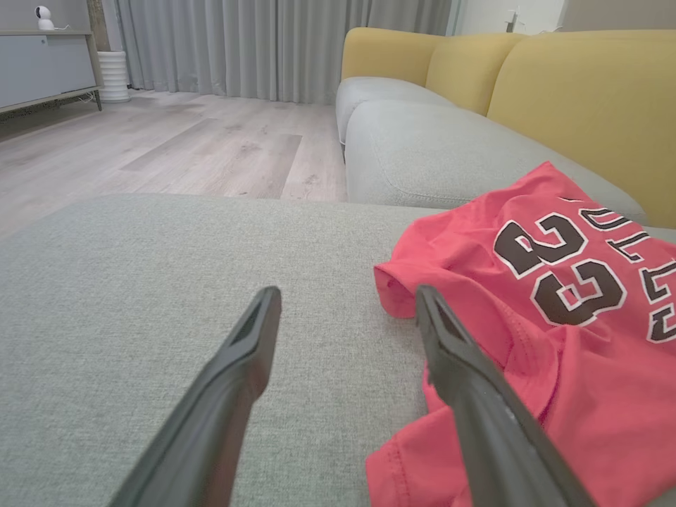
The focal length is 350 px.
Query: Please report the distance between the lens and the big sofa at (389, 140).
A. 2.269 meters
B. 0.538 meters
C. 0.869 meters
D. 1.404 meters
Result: C. 0.869 meters
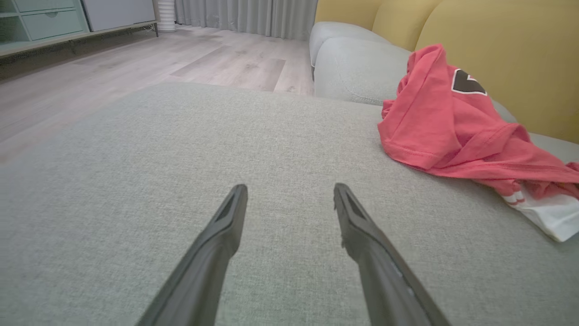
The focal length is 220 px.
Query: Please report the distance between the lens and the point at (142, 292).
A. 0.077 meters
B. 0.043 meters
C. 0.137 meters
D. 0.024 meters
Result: C. 0.137 meters
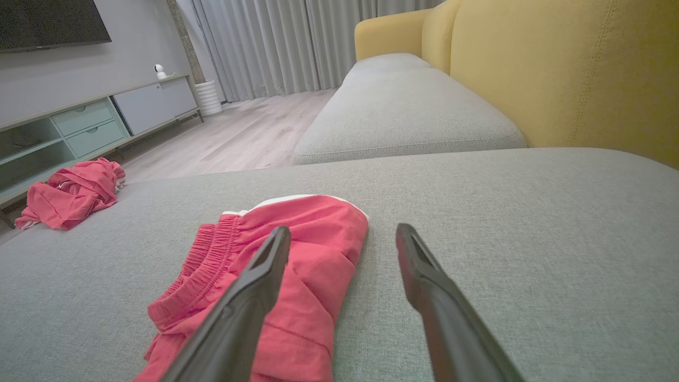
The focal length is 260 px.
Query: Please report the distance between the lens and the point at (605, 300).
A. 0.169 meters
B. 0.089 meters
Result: A. 0.169 meters
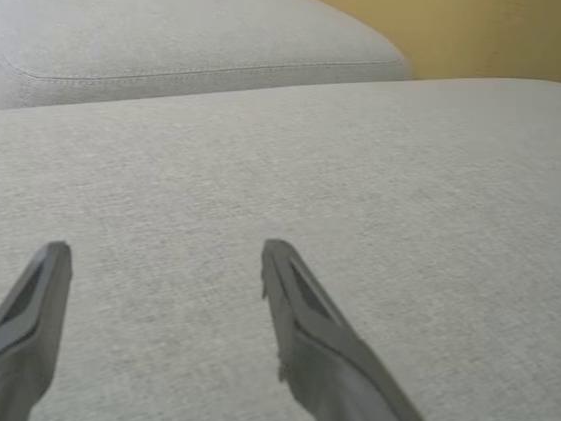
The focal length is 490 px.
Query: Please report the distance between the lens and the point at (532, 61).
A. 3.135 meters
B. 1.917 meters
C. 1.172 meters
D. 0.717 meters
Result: D. 0.717 meters
